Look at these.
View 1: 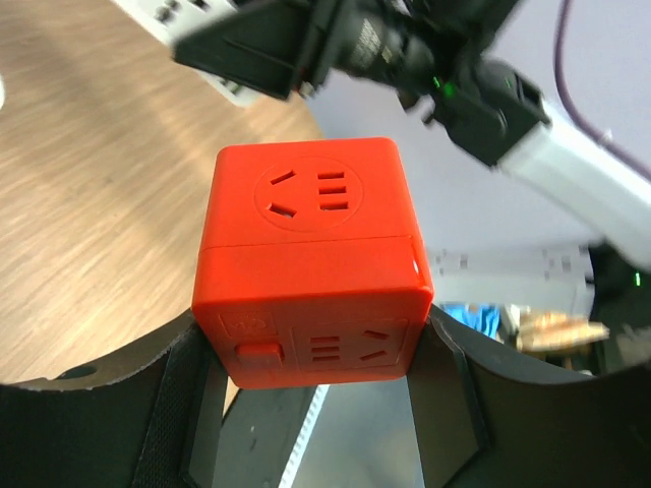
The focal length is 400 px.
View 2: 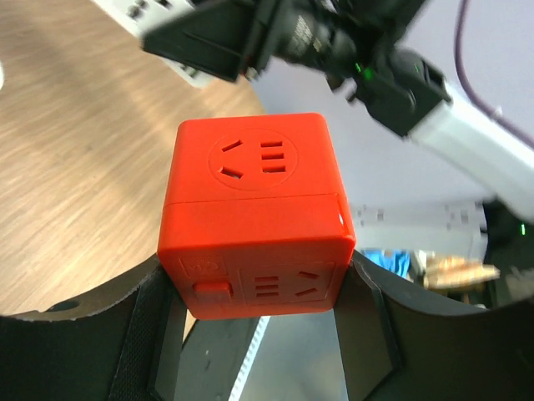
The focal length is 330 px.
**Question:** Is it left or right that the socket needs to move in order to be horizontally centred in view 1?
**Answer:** Right.

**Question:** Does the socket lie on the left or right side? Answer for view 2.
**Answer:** Left.

